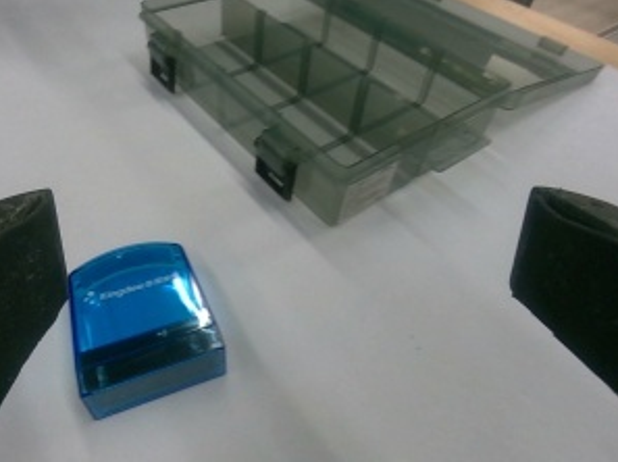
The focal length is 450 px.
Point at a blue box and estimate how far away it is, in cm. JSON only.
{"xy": [142, 327], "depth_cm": 16.2}
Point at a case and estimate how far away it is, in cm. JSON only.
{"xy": [336, 78], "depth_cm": 26.8}
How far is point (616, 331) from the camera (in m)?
0.067
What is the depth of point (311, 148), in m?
0.202
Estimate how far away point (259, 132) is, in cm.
23.5
